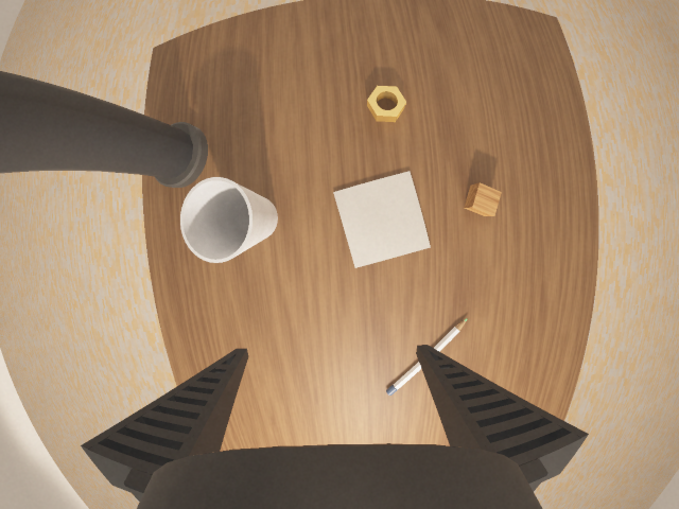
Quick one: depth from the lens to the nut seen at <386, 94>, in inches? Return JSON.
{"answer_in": 11.6}
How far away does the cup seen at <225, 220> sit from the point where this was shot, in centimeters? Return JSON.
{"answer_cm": 30.8}
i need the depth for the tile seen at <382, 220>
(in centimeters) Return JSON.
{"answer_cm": 32.1}
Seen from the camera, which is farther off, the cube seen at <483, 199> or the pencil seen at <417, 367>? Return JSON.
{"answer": "pencil"}
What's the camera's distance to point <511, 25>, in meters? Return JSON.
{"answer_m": 0.268}
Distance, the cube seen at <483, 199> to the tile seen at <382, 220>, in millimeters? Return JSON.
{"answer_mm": 117}
